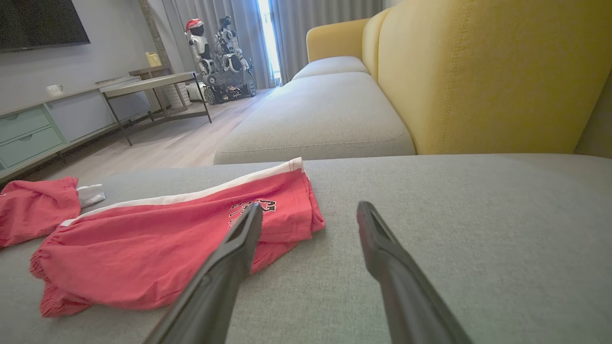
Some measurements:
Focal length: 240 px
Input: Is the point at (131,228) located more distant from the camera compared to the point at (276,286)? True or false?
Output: true
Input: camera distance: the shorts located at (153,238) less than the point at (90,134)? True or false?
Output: true
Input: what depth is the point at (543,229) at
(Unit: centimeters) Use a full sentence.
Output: The camera sees the point at (543,229) at a depth of 22.2 centimetres.
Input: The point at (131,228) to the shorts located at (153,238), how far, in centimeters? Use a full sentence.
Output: The distance separating the point at (131,228) and the shorts located at (153,238) is roughly 3.1 centimetres.
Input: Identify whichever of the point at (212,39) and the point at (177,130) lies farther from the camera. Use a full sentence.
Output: Comparing the point at (212,39) with the point at (177,130), the object at greater depth is the point at (212,39).
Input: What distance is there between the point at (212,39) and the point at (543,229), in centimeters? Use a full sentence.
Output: Measured in 3D, the distance from the point at (212,39) to the point at (543,229) is 421.5 centimetres.
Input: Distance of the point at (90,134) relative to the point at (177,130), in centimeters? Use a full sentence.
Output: The point at (177,130) and the point at (90,134) are 69.6 centimetres apart.
